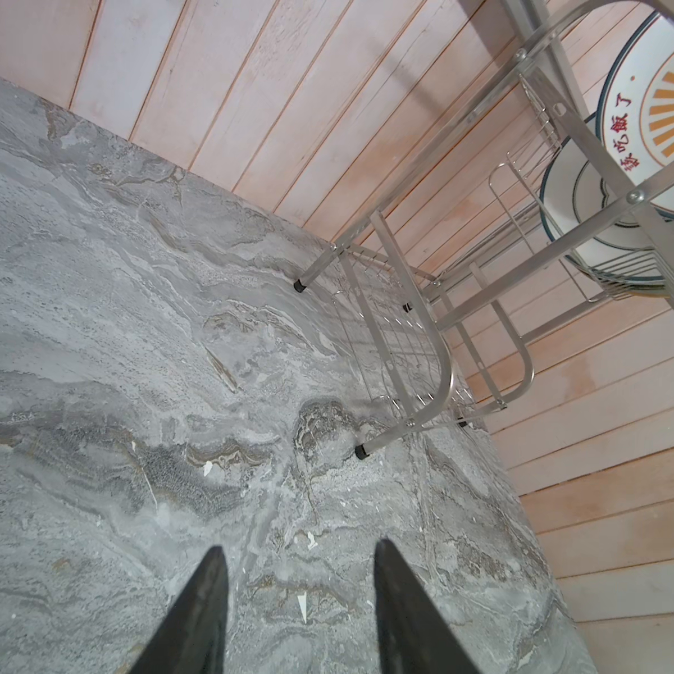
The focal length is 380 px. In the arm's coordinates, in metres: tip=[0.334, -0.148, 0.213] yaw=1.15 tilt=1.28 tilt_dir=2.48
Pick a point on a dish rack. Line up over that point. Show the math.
Dish rack: at (610, 174)
Where the gripper would land: (78, 650)
Offset right in the picture ≈ 0.213 m
Offset up in the picture ≈ 0.262 m
Picture right, in the arm's axes = (cos(yaw), sin(yaw)) = (cos(1.15), sin(1.15)) = (0.408, 0.913)
Picture up, in the arm's axes = (-sin(yaw), cos(yaw)) = (-0.913, 0.408)
Move = offset right × picture right + offset up × picture up = 0.213 × (0.408, 0.913) + 0.262 × (-0.913, 0.408) = (-0.152, 0.301) m
New position = tip + move = (0.334, -0.148) + (-0.152, 0.301) = (0.182, 0.153) m
Length of the move = √((-0.152)² + 0.301²) = 0.337 m
Lined up to begin with (within 0.02 m)? 0.337 ≥ 0.02, so no
